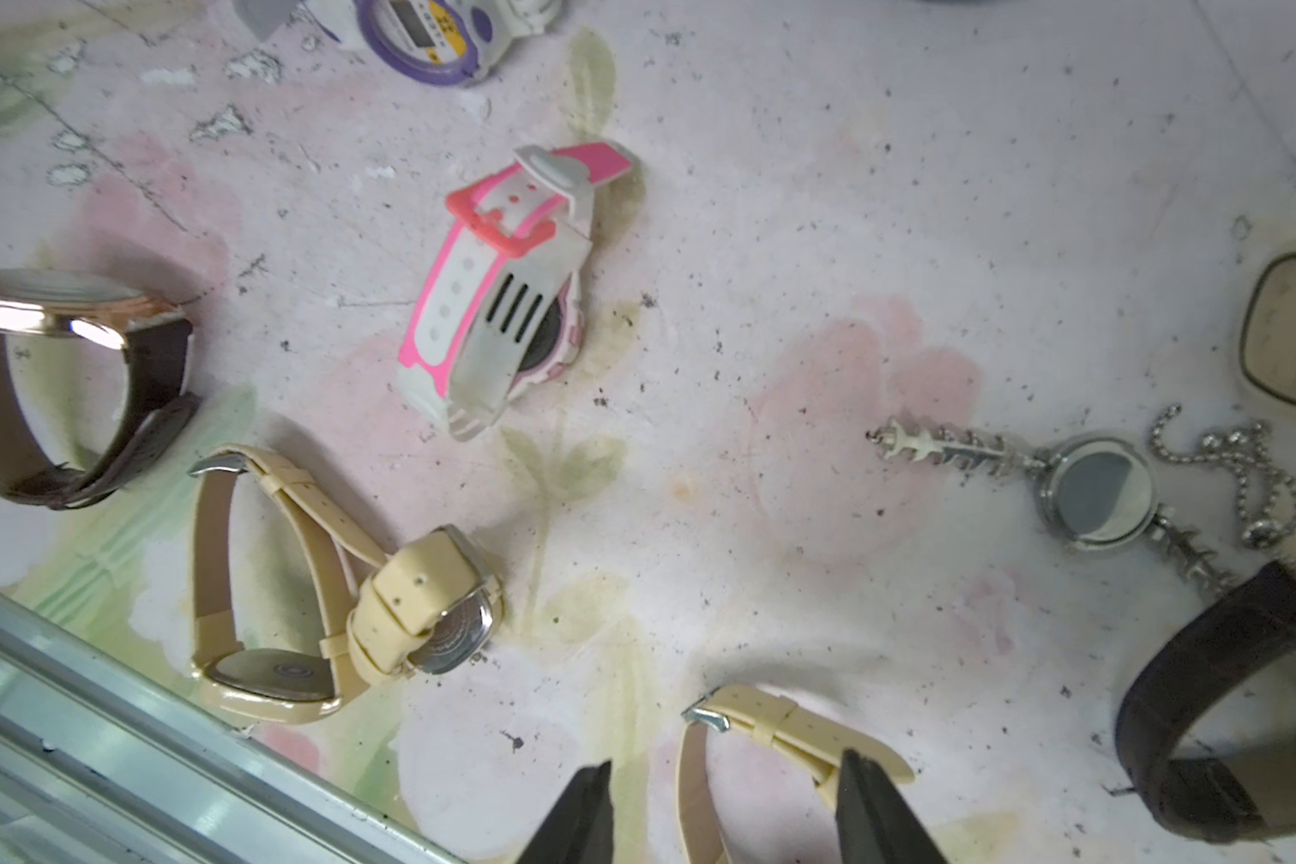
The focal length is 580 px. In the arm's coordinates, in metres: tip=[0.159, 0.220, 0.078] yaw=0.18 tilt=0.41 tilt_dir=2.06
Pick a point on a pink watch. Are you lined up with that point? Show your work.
Pink watch: at (502, 321)
Where the gripper would land: (754, 644)
Error right in the image ≈ -0.066 m
Error up in the image ≈ 0.082 m
Image right, in the arm's axes = (cos(yaw), sin(yaw)) = (cos(0.18), sin(0.18)) = (0.984, 0.179)
Image up, in the arm's axes = (-sin(yaw), cos(yaw)) = (-0.179, 0.984)
Move = error right × image right + error up × image up = -0.066 × (0.984, 0.179) + 0.082 × (-0.179, 0.984) = (-0.080, 0.069) m
New position = tip + move = (0.159, 0.220) + (-0.080, 0.069) = (0.079, 0.289) m
Distance to move = √((-0.080)² + 0.069²) = 0.106 m
Lined up (within 0.02 m)? 0.106 ≥ 0.02, so no
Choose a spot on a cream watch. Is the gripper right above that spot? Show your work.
Cream watch: at (761, 854)
Where the gripper would land: (754, 644)
Error right in the image ≈ 0.002 m
Error up in the image ≈ -0.061 m
Image right, in the arm's axes = (cos(yaw), sin(yaw)) = (cos(0.18), sin(0.18)) = (0.984, 0.179)
Image up, in the arm's axes = (-sin(yaw), cos(yaw)) = (-0.179, 0.984)
Move = error right × image right + error up × image up = 0.002 × (0.984, 0.179) + (-0.061) × (-0.179, 0.984) = (0.013, -0.060) m
New position = tip + move = (0.159, 0.220) + (0.013, -0.060) = (0.172, 0.160) m
Distance to move = √(0.013² + (-0.060)²) = 0.061 m
Lined up (within 0.02 m)? 0.061 ≥ 0.02, so no
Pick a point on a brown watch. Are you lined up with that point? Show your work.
Brown watch: at (47, 383)
Where the gripper would land: (754, 644)
Error right in the image ≈ -0.235 m
Error up in the image ≈ 0.067 m
Image right, in the arm's axes = (cos(yaw), sin(yaw)) = (cos(0.18), sin(0.18)) = (0.984, 0.179)
Image up, in the arm's axes = (-sin(yaw), cos(yaw)) = (-0.179, 0.984)
Move = error right × image right + error up × image up = -0.235 × (0.984, 0.179) + 0.067 × (-0.179, 0.984) = (-0.243, 0.024) m
New position = tip + move = (0.159, 0.220) + (-0.243, 0.024) = (-0.084, 0.244) m
Distance to move = √((-0.243)² + 0.024²) = 0.244 m
Lined up (within 0.02 m)? 0.244 ≥ 0.02, so no
